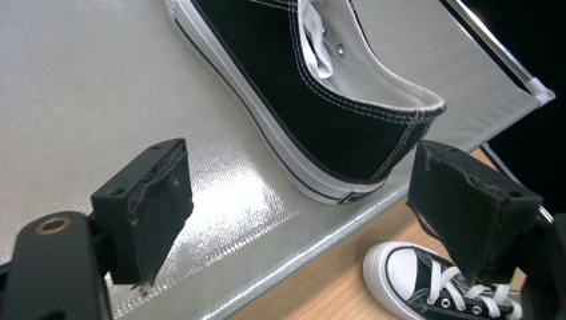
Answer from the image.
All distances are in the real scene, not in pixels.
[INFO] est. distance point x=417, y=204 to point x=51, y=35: 23 cm.
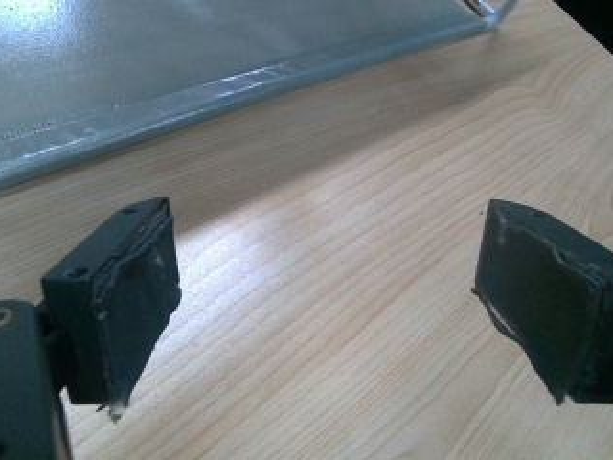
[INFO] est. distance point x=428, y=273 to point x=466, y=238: 4 cm.
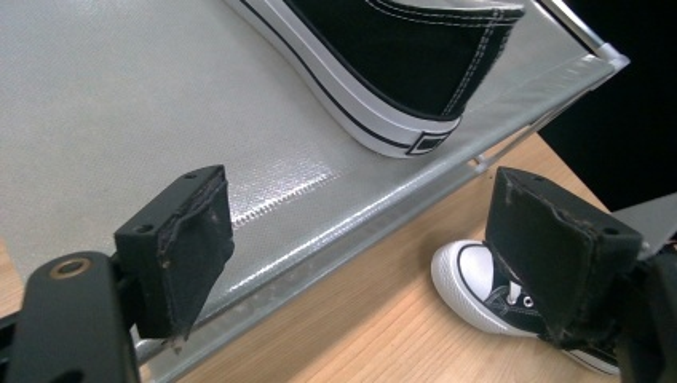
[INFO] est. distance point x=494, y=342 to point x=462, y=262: 10 cm.
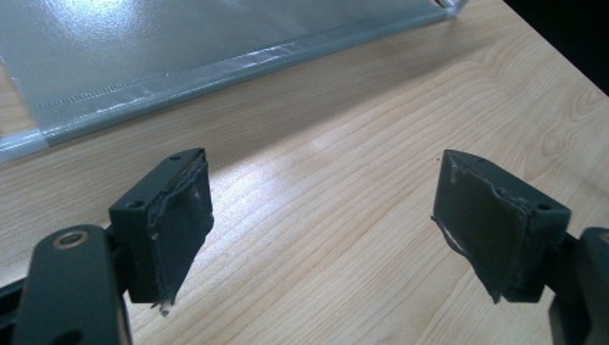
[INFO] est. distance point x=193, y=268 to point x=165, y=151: 7 cm.
